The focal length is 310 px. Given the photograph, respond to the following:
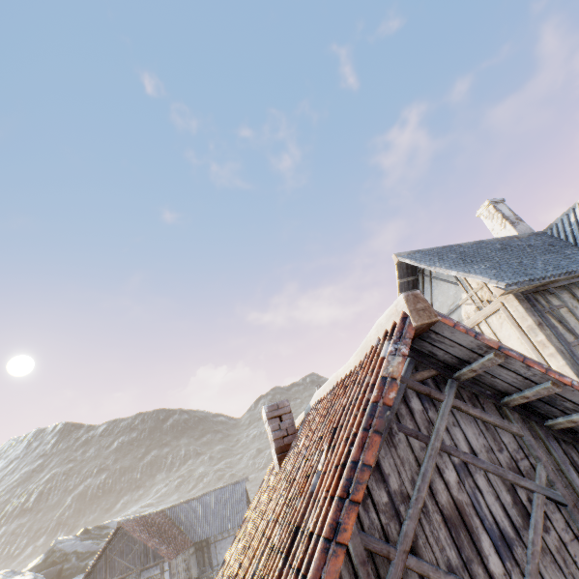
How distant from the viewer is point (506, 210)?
13.4 metres

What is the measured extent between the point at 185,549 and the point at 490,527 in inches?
1087

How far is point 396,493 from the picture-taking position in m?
2.50

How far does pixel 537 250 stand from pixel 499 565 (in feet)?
35.3

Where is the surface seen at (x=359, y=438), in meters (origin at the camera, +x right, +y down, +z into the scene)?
(0.48, 1.02, 2.10)

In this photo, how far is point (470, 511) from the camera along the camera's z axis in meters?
2.50

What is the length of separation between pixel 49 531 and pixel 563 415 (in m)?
116

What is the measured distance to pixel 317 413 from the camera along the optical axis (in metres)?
4.84

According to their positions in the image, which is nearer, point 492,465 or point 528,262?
point 492,465

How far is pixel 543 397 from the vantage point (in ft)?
9.13

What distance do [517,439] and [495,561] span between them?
3.45ft

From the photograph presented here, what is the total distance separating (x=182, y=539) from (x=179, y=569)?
302cm

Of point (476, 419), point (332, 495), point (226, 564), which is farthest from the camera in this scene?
point (226, 564)

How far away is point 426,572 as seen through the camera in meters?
2.22

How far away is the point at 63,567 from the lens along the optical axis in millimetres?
32394

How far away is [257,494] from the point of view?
758 centimetres

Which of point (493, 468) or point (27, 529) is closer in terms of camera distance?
point (493, 468)

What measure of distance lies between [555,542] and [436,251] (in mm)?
9195

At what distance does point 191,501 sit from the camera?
27.9m

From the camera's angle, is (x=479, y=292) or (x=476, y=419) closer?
(x=476, y=419)

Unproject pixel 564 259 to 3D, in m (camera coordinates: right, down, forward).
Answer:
(8.00, -0.86, 8.78)

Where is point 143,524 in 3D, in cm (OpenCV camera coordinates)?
(-1048, 1697, 2262)

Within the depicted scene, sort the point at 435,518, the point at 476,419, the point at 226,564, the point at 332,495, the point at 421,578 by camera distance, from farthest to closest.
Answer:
the point at 226,564, the point at 476,419, the point at 435,518, the point at 421,578, the point at 332,495
